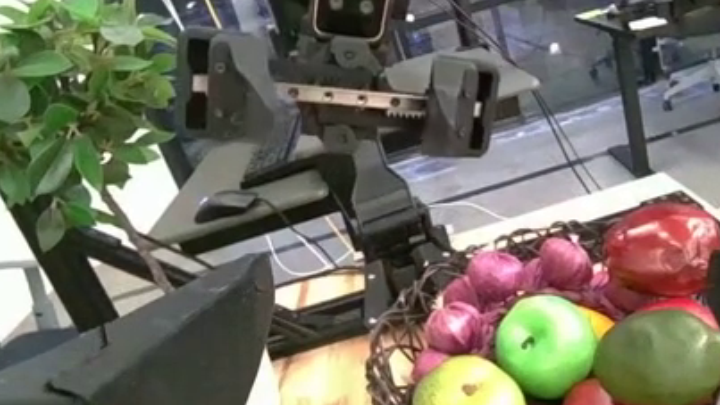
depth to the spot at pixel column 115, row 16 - 46.1 cm
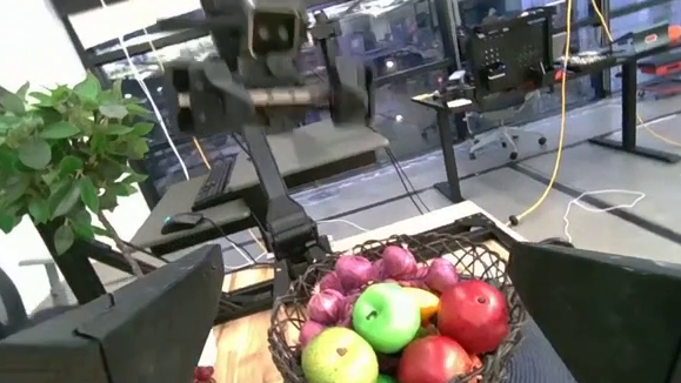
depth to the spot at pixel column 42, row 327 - 6.0 cm
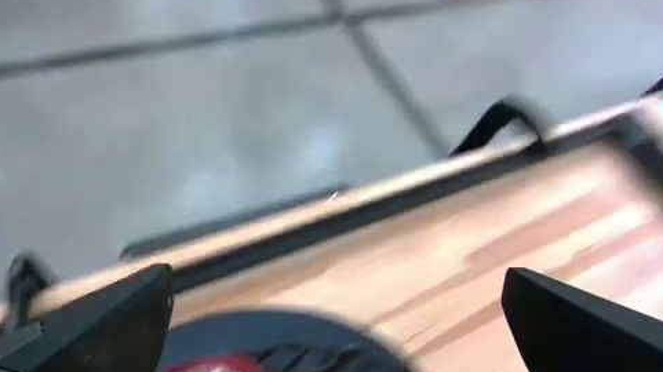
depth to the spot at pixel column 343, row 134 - 172.2 cm
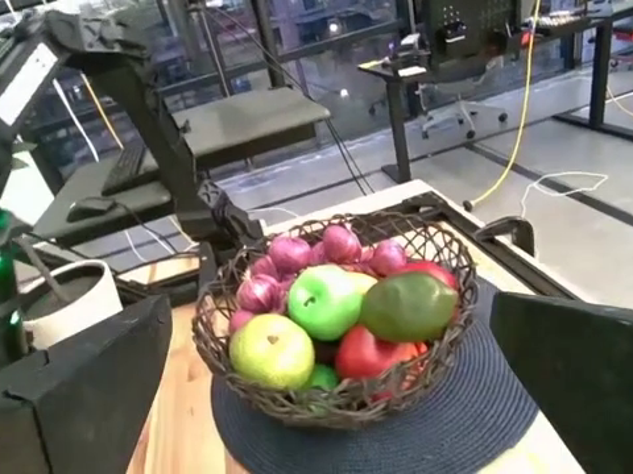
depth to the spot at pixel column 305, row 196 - 310.4 cm
